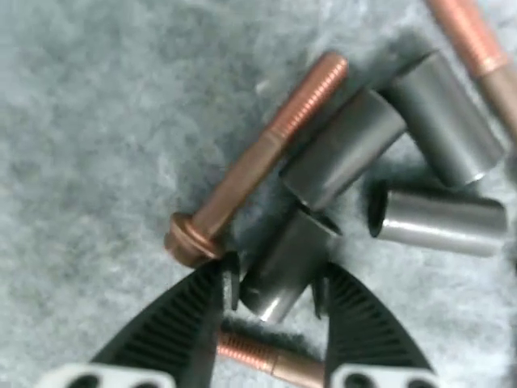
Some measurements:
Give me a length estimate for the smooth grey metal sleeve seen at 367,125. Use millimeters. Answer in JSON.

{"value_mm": 31}

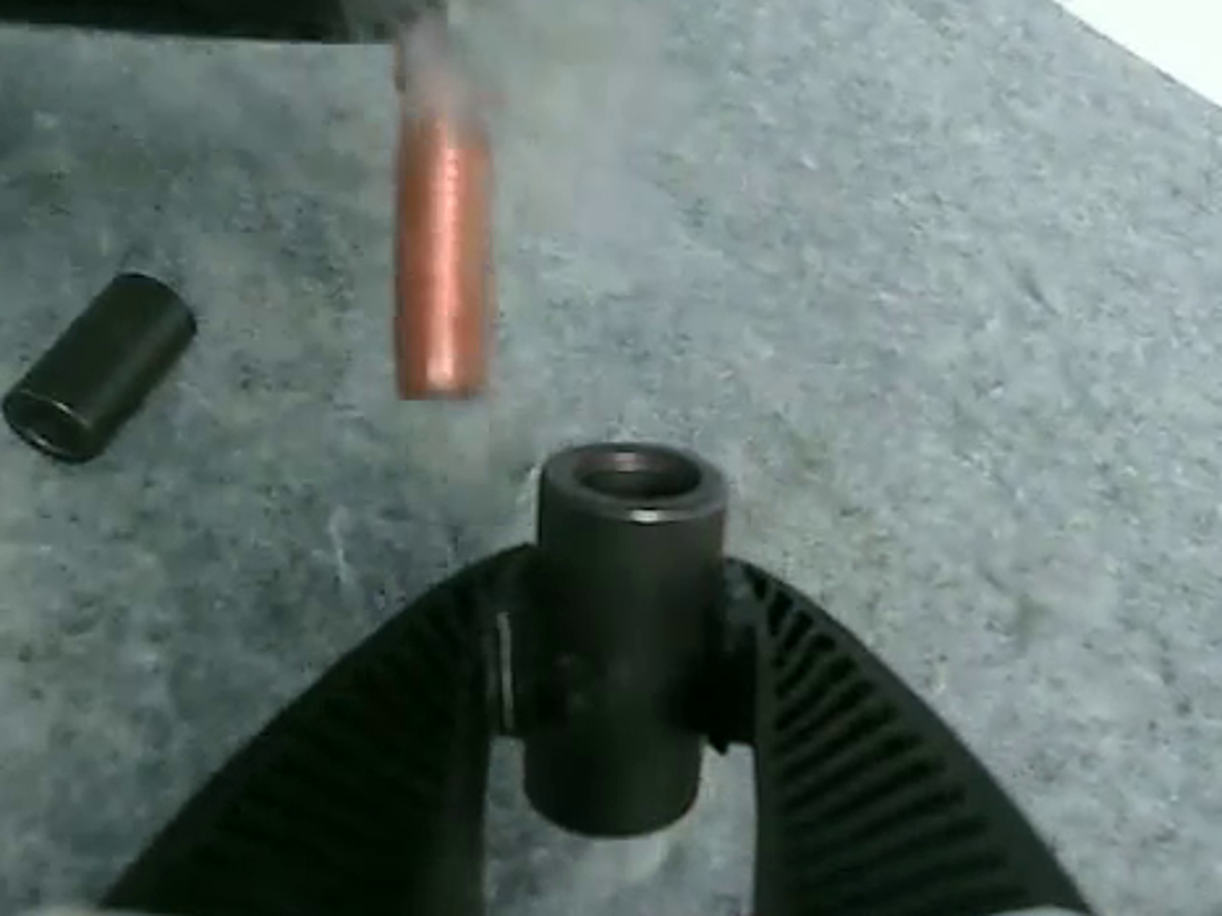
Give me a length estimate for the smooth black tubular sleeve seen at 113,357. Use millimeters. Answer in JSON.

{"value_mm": 38}

